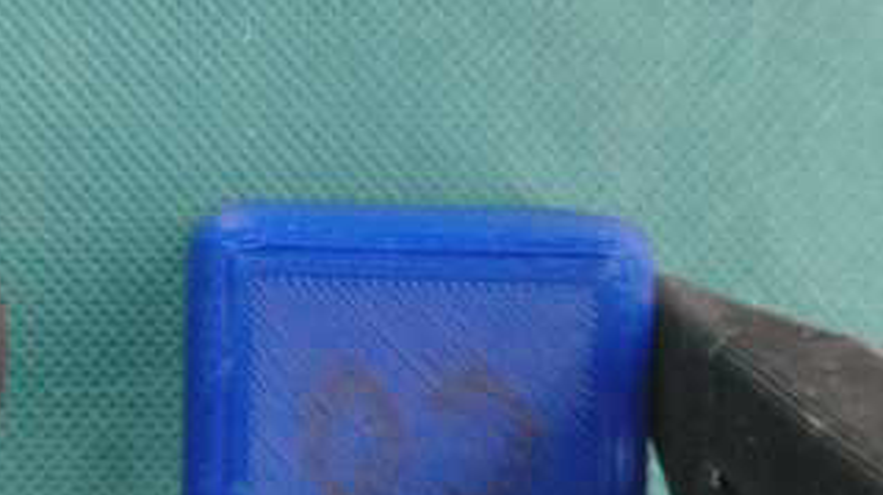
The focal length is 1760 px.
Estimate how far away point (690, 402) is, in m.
0.145
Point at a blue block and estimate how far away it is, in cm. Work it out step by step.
Pixel: (416, 383)
Opposite edges: (186, 426), (645, 435)
Apparent span = √((645 − 186)² + (435 − 426)²) = 459 px
Real span ≈ 3.9 cm
Depth = focal length × real span / apparent span = 1760 × 3.9 / 459 = 15.0 cm
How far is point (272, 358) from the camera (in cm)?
14.8
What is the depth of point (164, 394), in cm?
18.5
